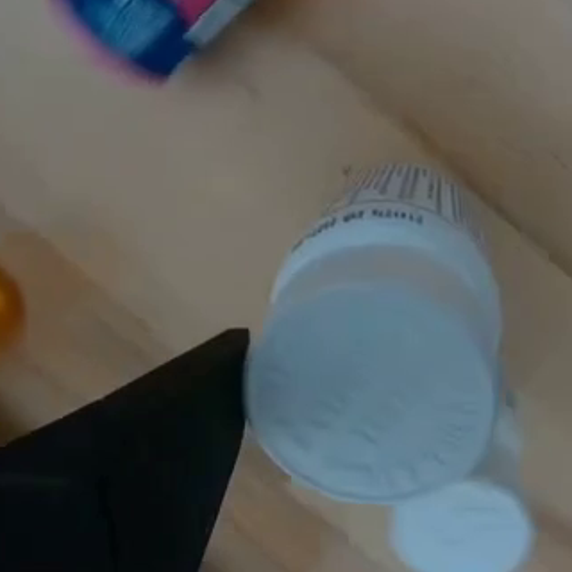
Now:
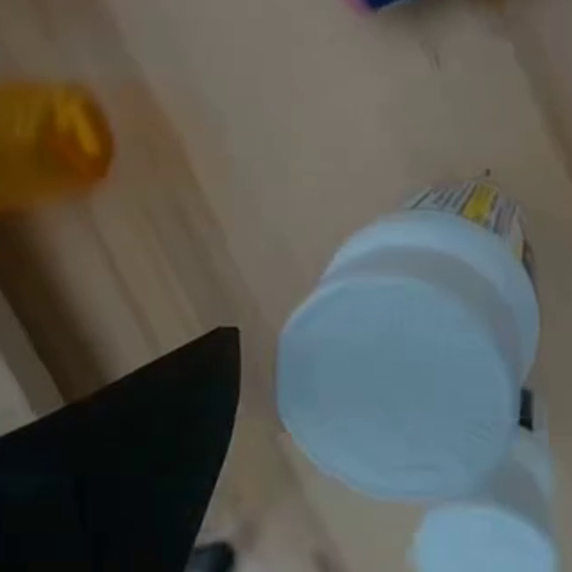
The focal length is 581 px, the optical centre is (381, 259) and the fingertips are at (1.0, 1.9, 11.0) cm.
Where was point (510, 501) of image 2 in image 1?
[487, 474]
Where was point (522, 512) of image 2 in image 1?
[497, 481]
